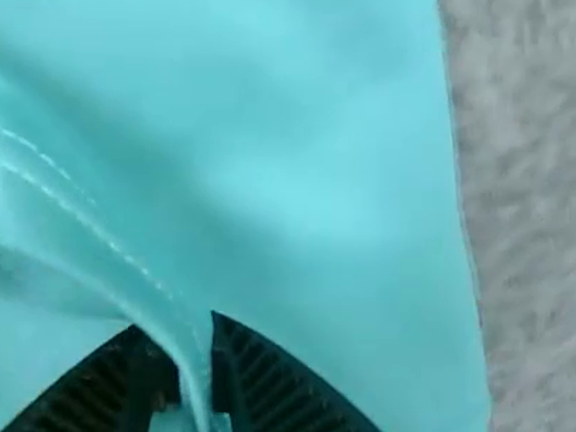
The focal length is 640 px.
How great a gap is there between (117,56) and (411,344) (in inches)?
4.21

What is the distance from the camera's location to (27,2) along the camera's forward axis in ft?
0.413

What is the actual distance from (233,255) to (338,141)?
0.121 feet

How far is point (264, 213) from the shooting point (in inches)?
6.00

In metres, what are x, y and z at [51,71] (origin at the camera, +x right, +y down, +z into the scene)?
(-0.049, -0.030, 0.131)

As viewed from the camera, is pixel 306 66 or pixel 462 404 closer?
pixel 306 66

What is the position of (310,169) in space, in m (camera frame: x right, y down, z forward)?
(0.005, -0.011, 0.151)

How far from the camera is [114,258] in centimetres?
13.8

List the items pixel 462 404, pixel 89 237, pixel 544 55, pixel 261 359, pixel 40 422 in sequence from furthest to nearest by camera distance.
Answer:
pixel 462 404 → pixel 544 55 → pixel 89 237 → pixel 261 359 → pixel 40 422

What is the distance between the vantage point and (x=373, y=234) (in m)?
0.161

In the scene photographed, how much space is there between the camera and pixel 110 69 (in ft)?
0.440

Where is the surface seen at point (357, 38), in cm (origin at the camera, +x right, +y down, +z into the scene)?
(1.5, -3.9, 14.3)

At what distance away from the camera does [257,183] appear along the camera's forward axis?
5.89 inches

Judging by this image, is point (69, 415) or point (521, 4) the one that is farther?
point (521, 4)

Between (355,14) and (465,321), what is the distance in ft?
0.291

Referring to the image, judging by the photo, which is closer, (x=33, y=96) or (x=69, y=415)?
(x=69, y=415)

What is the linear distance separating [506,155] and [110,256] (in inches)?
4.09

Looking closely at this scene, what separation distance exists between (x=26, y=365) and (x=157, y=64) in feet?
0.257

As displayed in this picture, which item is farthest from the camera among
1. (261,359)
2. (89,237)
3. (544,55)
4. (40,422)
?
(544,55)

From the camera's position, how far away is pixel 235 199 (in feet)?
0.492

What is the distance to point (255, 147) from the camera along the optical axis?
0.482 feet

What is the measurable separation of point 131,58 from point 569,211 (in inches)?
4.91

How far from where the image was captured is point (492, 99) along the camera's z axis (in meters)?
0.164
